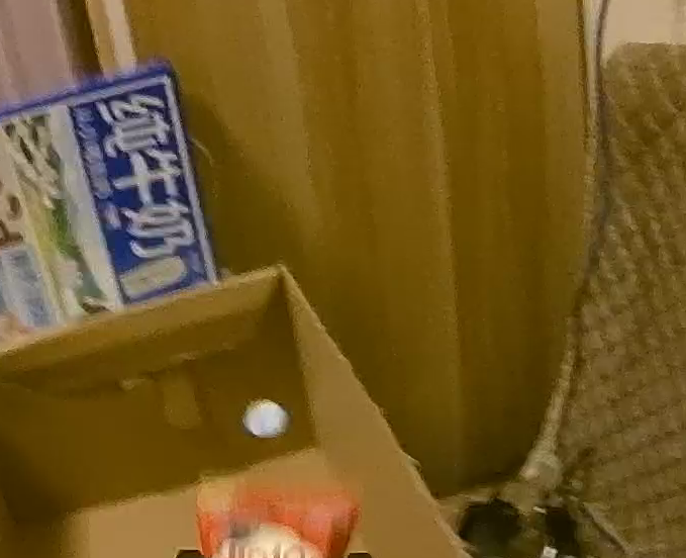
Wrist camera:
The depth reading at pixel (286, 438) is 19 inches.
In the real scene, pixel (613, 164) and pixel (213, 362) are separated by 20 inches, point to point.
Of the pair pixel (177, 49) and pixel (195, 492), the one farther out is pixel (177, 49).
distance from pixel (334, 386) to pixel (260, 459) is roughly 5 inches
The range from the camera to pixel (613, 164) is 30 inches.
